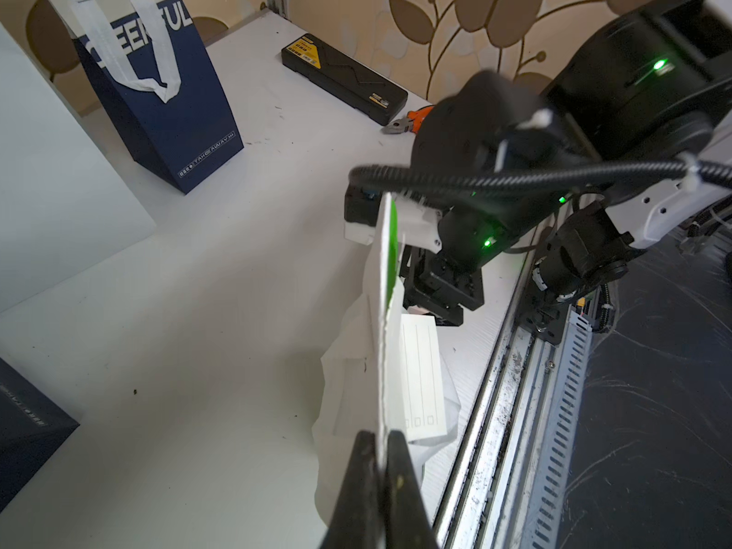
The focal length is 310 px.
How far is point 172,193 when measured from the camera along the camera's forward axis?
0.45 metres

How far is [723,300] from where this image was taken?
19.89 inches

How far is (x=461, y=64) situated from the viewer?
62.1 centimetres

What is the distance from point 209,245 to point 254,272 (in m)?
0.07

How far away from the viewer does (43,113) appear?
305mm

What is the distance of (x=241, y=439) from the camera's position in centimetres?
33.5

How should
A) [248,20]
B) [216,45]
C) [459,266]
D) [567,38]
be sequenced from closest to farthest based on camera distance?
[459,266] < [567,38] < [216,45] < [248,20]

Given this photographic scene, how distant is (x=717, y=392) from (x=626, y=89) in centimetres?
53.4

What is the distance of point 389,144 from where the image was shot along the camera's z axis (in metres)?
0.56

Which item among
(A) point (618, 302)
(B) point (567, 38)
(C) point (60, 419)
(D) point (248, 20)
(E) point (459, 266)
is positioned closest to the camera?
(E) point (459, 266)

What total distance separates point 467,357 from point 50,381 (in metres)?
0.47

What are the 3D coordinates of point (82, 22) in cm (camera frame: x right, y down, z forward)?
(-26.7, -22.3, 30.3)

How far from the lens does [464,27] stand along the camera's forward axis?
57.6 centimetres

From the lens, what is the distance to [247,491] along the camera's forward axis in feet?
1.04

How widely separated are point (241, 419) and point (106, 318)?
0.19m

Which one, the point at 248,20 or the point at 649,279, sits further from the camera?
the point at 248,20

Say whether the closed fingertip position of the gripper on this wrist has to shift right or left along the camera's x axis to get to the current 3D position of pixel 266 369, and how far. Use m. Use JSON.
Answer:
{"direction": "left", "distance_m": 0.121}

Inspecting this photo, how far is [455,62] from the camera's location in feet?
2.05

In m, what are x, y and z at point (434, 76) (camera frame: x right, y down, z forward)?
(0.152, -0.408, 0.665)

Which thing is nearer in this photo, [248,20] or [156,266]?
[156,266]

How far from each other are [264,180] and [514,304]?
16.59 inches

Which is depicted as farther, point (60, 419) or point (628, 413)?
point (628, 413)

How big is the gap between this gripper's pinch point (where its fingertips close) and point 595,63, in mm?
212

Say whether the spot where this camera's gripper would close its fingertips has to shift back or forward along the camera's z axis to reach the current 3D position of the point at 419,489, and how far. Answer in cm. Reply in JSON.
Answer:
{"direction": "back", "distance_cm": 2.5}

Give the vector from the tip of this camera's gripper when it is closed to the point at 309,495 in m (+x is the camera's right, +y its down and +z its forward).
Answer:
(-0.062, 0.164, 0.226)

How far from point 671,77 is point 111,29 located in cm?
46.4

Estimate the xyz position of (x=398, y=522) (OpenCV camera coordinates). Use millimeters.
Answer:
(7, 47, 62)
